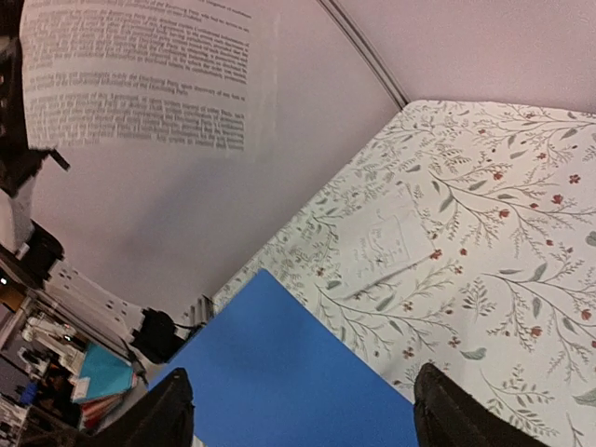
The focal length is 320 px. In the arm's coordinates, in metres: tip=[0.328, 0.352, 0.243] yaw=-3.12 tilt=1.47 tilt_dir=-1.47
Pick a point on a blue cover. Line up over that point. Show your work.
Blue cover: at (276, 382)
Going straight down, the gripper lands: below the image
Gap right in the image ≈ -0.104 m
Gap up in the image ≈ 0.079 m
Image right, in the arm's axes = (cos(yaw), sin(yaw)) = (cos(-3.12), sin(-3.12)) = (-1.000, -0.022)
Image up, in the arm's axes = (-sin(yaw), cos(yaw)) = (0.022, -1.000)
Move = gap right · image right + gap up · image up = -0.104 · (-1.000, -0.022) + 0.079 · (0.022, -1.000) = (0.106, -0.077) m
Target = tip + move = (0.328, 0.352) + (0.106, -0.077) = (0.434, 0.275) m
Length of the move = √(0.106² + (-0.077)²) = 0.131 m
Lined up already (within 0.02 m)? 0.131 ≥ 0.02, so no
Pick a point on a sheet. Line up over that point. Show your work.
Sheet: at (497, 307)
Going straight down, the gripper lands: below the image
Gap right in the image ≈ 0.077 m
Gap up in the image ≈ 0.135 m
Image right, in the arm's axes = (cos(yaw), sin(yaw)) = (cos(-3.12), sin(-3.12)) = (-1.000, -0.022)
Image up, in the arm's axes = (-sin(yaw), cos(yaw)) = (0.022, -1.000)
Move = gap right · image right + gap up · image up = 0.077 · (-1.000, -0.022) + 0.135 · (0.022, -1.000) = (-0.074, -0.137) m
Target = tip + move = (0.328, 0.352) + (-0.074, -0.137) = (0.254, 0.215) m
Length of the move = √((-0.074)² + (-0.137)²) = 0.156 m
Lined up already (within 0.02 m)? 0.156 ≥ 0.02, so no
